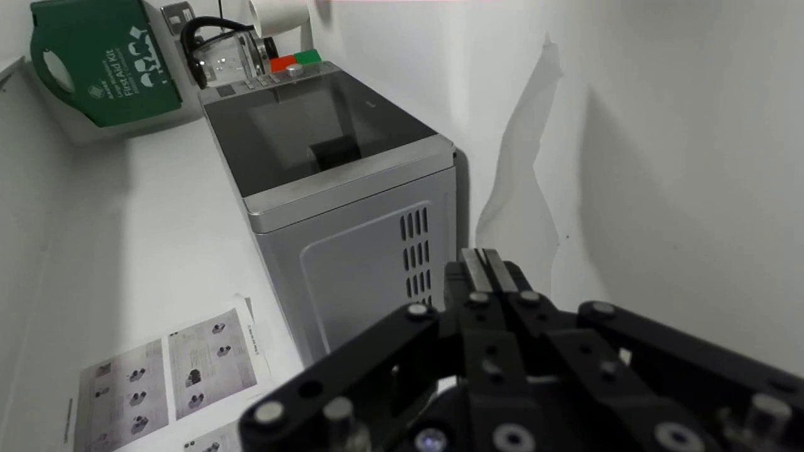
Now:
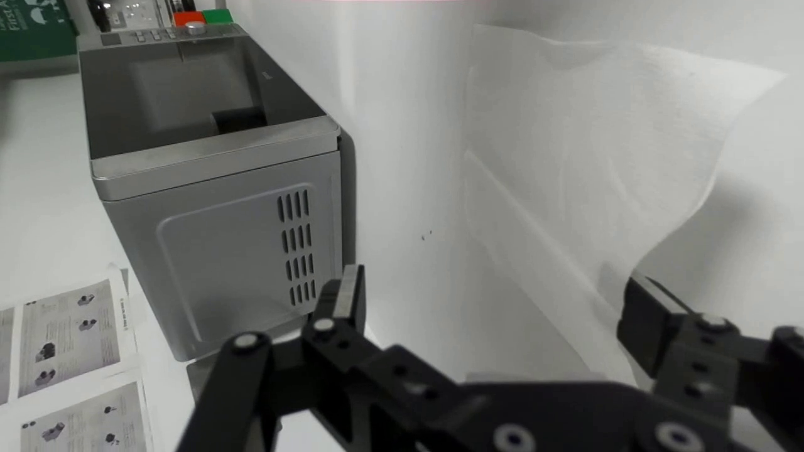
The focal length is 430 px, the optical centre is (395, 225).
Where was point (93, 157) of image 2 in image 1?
[243, 195]
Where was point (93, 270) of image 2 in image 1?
[220, 301]
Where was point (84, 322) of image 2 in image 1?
[220, 349]
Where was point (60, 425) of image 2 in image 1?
[215, 445]
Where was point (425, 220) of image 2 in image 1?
[560, 225]
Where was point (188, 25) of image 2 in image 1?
[289, 68]
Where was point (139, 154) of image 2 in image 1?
[282, 188]
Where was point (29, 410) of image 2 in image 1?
[188, 431]
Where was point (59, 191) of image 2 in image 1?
[180, 232]
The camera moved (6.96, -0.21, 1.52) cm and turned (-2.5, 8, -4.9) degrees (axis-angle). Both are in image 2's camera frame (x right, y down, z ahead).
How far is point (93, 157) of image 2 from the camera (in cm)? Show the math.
Same point in image 1: (243, 195)
Lens distortion: small
Corrected for the turn = (243, 195) rotated by (2.5, -8, 4.9) degrees = (175, 157)
Parallax in x = 175 - 93 = 82 px
Pixels from centre = 175 - 395 = -220 px
Depth = (focal length * move right - pixels from centre * move ahead) / parallax = (430 * 6.96 - (-220) * 1.52) / 82 = (2992.8 - (-334.4)) / 82 = 3327.2 / 82 = 40.6 cm
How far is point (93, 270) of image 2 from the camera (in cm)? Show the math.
Same point in image 1: (220, 301)
Lens distortion: small
Corrected for the turn = (220, 301) rotated by (2.5, -8, 4.9) degrees = (141, 268)
Parallax in x = 141 - 93 = 48 px
Pixels from centre = 141 - 395 = -254 px
Depth = (focal length * move right - pixels from centre * move ahead) / parallax = (430 * 6.96 - (-254) * 1.52) / 48 = (2992.8 - (-386.08)) / 48 = 3378.88 / 48 = 70.4 cm
